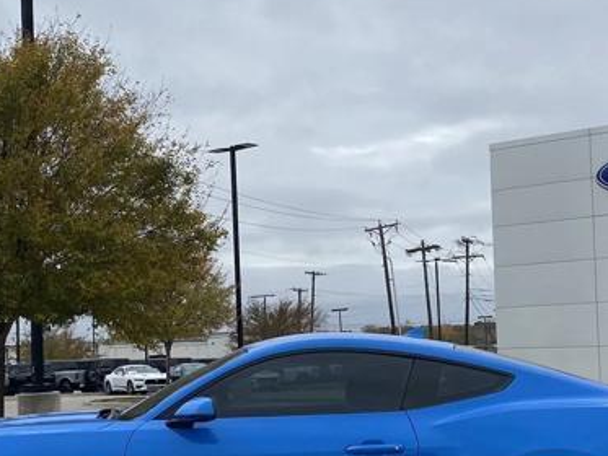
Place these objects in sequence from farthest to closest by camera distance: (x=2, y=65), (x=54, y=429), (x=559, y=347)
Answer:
(x=559, y=347) → (x=2, y=65) → (x=54, y=429)

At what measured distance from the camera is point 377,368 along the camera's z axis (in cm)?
545

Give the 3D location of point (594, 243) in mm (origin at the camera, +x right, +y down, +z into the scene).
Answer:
(7618, 422, 27836)

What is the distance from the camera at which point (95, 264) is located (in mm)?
11014

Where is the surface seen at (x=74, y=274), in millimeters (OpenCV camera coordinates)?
(-2429, 489, 10896)

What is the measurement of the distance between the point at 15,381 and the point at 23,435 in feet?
139

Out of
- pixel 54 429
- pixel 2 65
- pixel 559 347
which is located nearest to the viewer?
pixel 54 429

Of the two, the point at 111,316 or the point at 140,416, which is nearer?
the point at 140,416

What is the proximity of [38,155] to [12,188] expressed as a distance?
0.52 metres

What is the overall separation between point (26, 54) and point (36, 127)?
31.7 inches

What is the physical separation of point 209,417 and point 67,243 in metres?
5.99

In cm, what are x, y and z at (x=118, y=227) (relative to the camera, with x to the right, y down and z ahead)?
(-197, -1, 1096)

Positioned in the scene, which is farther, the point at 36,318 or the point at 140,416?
the point at 36,318

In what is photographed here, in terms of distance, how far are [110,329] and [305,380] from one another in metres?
7.83

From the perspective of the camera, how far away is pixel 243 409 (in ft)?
17.3

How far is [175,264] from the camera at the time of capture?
1226 centimetres

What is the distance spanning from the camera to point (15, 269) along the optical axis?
1063 centimetres

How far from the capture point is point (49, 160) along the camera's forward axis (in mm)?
11101

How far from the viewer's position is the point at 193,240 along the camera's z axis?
12.5m

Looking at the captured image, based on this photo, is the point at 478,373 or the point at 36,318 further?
the point at 36,318

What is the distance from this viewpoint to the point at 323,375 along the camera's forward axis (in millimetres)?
5379

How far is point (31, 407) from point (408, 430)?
27.8 feet

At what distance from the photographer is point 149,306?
12643 millimetres
